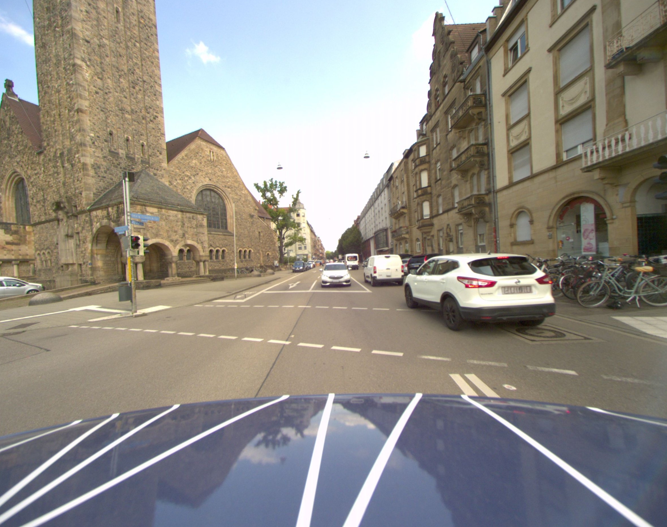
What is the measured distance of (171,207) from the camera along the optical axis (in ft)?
72.2

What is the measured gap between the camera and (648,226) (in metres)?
10.1

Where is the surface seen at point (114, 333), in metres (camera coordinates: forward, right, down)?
(7.68, -6.58, 2.09)

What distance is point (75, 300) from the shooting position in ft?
51.7

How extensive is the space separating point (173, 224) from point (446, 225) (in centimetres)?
2549

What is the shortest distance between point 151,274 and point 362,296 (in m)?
23.9

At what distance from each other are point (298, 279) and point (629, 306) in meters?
22.4

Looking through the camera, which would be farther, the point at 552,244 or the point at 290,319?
the point at 552,244

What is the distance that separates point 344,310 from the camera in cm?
882

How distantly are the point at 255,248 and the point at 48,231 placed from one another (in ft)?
74.1

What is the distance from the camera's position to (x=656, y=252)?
10.1 m

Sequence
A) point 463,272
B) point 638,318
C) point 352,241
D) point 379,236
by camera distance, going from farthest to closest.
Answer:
point 352,241
point 379,236
point 638,318
point 463,272

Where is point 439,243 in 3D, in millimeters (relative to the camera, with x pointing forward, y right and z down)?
(28331, 11546, -2104)

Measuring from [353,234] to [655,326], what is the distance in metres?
73.6

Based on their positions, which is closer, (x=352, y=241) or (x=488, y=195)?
(x=488, y=195)

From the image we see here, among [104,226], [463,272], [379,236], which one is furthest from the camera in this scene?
[379,236]

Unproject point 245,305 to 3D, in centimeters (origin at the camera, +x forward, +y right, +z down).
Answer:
(1143, -389, 188)

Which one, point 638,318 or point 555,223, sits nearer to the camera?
point 638,318

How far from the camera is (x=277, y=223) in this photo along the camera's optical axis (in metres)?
67.8

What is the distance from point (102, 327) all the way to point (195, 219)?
1731 cm

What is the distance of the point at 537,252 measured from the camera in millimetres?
14741

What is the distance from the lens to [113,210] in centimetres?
1959

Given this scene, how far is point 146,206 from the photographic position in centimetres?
2023
